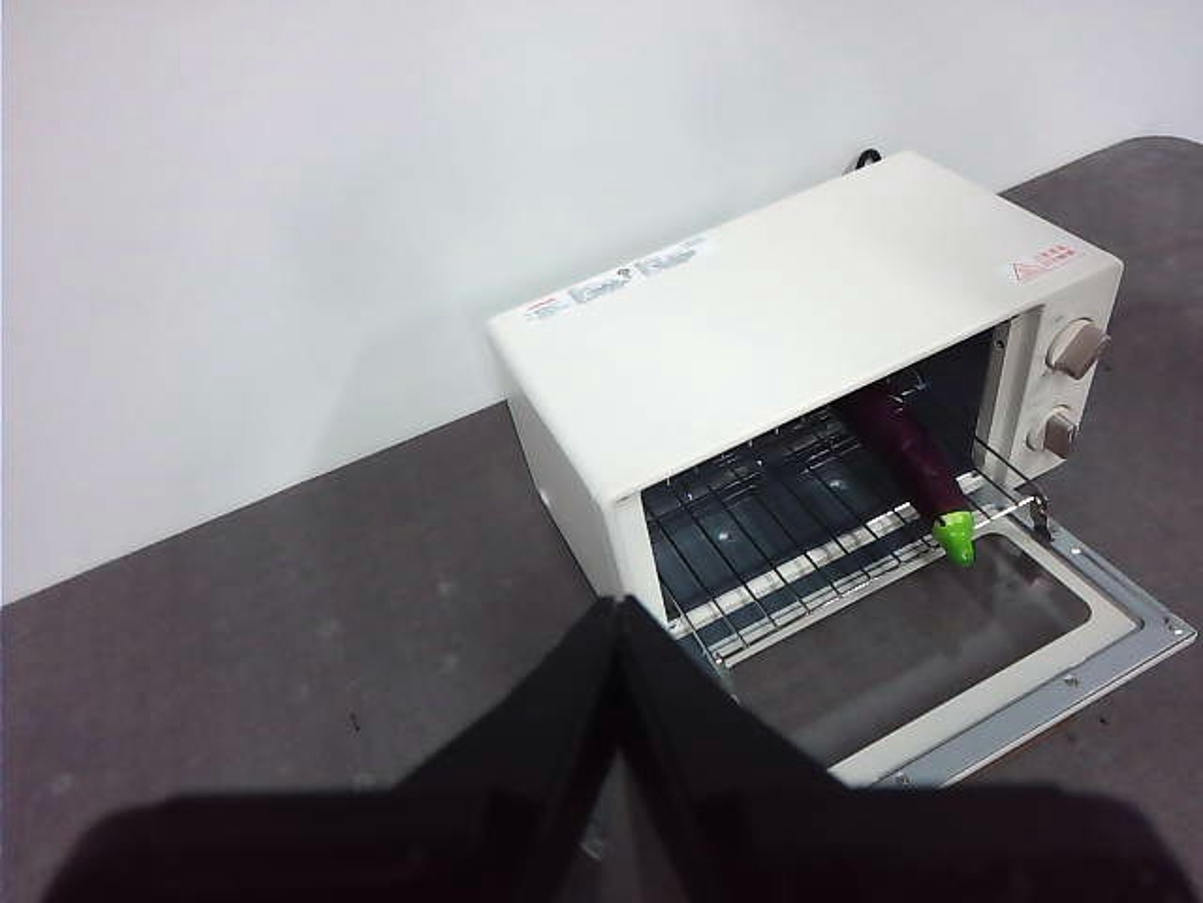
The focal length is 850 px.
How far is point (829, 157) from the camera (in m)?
0.87
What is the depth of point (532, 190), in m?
0.76
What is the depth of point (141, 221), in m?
0.64
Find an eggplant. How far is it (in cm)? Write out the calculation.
Position in the image: (874, 412)
Edges: (898, 486), (943, 451)
Size in pixels = √((943 − 898)² + (486 − 451)²) = 57 px
Real size ≈ 3.6 cm
Depth = focal length × real size ÷ size in pixels = 850 × 3.6 ÷ 57 = 53.7 cm
